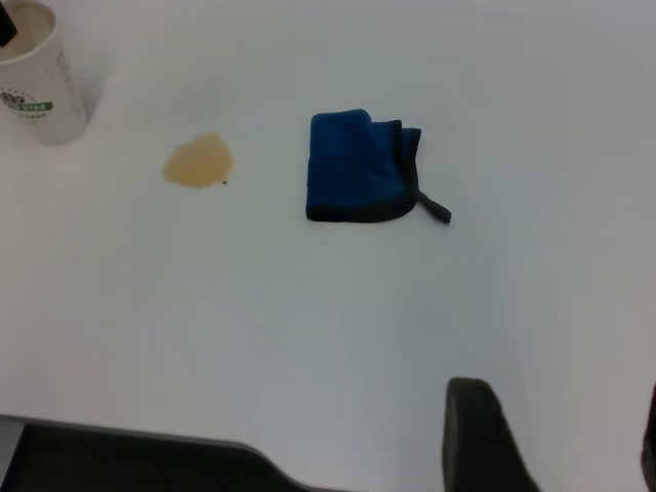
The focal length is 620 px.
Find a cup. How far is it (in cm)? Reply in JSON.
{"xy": [40, 91], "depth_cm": 56.5}
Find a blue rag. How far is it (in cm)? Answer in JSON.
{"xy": [359, 167], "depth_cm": 59.0}
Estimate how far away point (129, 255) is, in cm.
55.7
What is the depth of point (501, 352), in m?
0.500
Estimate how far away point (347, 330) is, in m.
0.513
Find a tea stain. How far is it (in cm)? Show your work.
Position in the image: (200, 161)
Edges: (167, 181), (231, 150)
Apparent size = √((231 − 167)² + (181 − 150)²) = 71 px
Actual size ≈ 6.9 cm
Distance = focal length × actual size / apparent size = 620 × 6.9 / 71 = 60.3 cm
